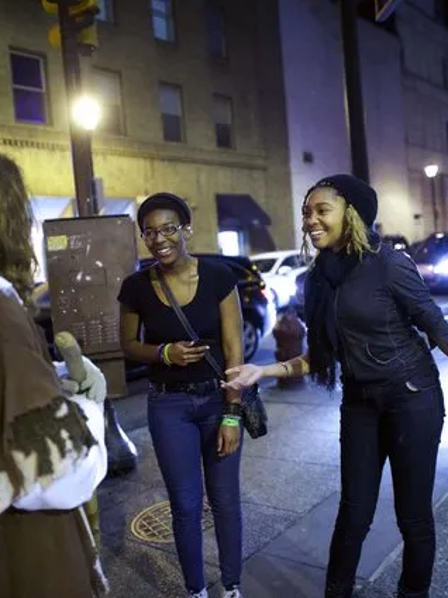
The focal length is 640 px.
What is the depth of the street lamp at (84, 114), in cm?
536.3
